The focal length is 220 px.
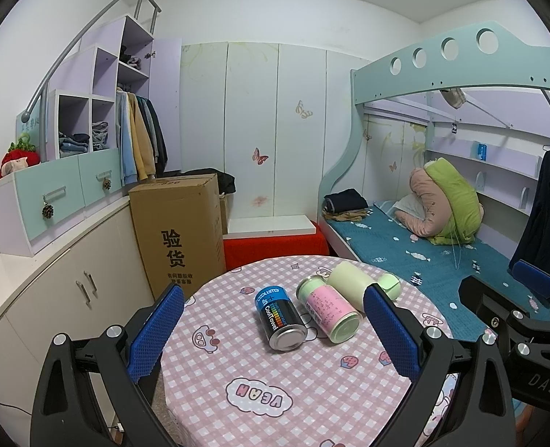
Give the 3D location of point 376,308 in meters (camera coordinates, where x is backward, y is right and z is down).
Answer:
(-0.093, 0.048, 0.040)

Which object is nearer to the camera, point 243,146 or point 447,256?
point 447,256

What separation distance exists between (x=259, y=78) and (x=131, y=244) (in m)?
1.453

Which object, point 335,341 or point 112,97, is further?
point 112,97

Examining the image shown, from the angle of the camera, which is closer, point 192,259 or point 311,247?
point 192,259

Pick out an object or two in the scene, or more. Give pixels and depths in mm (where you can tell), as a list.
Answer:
- brown cardboard box (179, 237): 1085 mm
- round table (309, 415)

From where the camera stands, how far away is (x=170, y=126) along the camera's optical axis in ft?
4.743

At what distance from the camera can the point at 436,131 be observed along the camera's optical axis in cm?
165.2

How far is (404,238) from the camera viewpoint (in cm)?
136.8

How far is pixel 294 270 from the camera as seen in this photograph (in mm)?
574

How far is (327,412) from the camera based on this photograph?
0.724ft

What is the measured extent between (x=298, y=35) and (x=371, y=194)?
1.552m

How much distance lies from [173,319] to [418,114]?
2347 mm

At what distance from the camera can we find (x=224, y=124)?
156.8cm

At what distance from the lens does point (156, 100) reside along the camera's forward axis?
1.330 metres

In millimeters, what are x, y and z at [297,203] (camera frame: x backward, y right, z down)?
(-1880, 189, -169)

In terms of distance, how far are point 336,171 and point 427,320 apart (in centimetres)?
157.1

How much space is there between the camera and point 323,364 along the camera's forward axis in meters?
0.306
